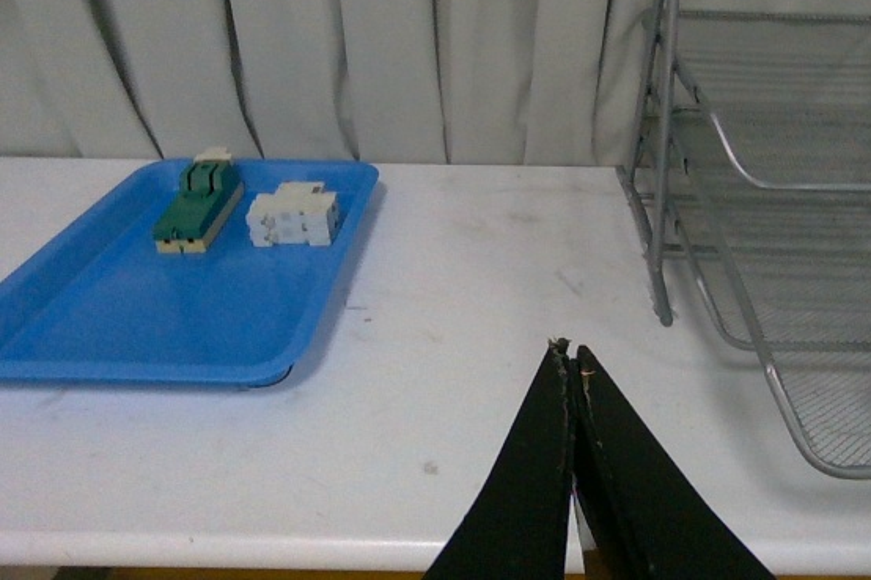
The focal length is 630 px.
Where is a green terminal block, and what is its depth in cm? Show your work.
Position in the image: (211, 187)
Edges: (178, 194), (225, 219)
Apparent size = √((225 - 178)² + (219 - 194)²) = 53 px
True size ≈ 5.3 cm
Depth = focal length × true size / apparent size = 630 × 5.3 / 53 = 63.0 cm
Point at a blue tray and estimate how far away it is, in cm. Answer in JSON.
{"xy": [99, 308], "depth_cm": 51.3}
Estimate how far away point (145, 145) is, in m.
0.721
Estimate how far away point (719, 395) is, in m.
0.438
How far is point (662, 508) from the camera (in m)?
0.066
